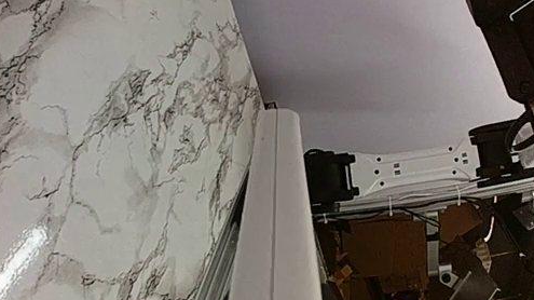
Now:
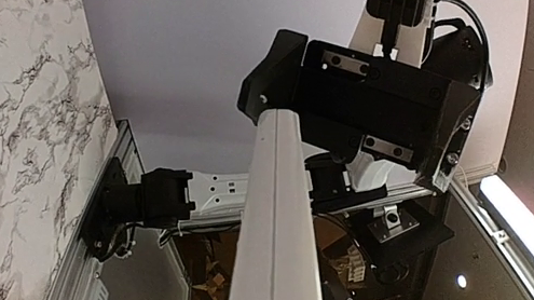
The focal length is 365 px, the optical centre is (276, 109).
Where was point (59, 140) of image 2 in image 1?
[214, 119]
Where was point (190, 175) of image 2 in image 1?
[352, 158]
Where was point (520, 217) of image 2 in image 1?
out of view
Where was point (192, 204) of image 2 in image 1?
[356, 189]
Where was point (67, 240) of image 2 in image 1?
[221, 223]
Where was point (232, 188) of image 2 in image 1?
[397, 169]
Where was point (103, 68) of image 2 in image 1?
[249, 50]
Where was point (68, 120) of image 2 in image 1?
[221, 99]
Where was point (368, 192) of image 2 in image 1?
[532, 170]
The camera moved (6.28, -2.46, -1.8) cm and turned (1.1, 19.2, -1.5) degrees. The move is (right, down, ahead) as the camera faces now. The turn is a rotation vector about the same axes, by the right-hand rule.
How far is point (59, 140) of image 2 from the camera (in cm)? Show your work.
In image 1: (214, 119)
Lens distortion: too large to triangulate
Depth: about 43.1 cm
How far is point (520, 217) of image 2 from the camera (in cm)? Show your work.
In image 1: out of view, so can't triangulate
Depth: about 60.4 cm
